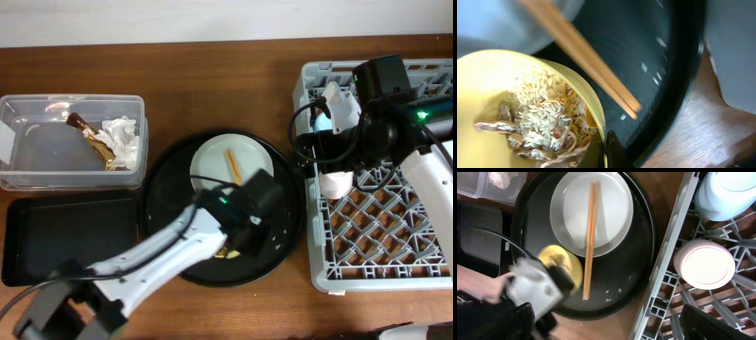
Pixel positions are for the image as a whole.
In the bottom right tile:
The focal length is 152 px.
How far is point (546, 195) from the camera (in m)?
0.36
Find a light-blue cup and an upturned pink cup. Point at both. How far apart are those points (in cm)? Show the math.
Light-blue cup: pixel (728, 191), depth ≈ 16.4 cm
Upturned pink cup: pixel (704, 263), depth ≈ 17.8 cm
Difference in the image plane ≈ 8.1 cm
Depth difference = 17.8 − 16.4 = 1.4 cm
Straight-line distance = √(difference in the image plane² + depth difference²) = √(8.1² + 1.4²) = 8.2 cm
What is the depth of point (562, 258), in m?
0.33
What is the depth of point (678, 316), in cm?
27.9
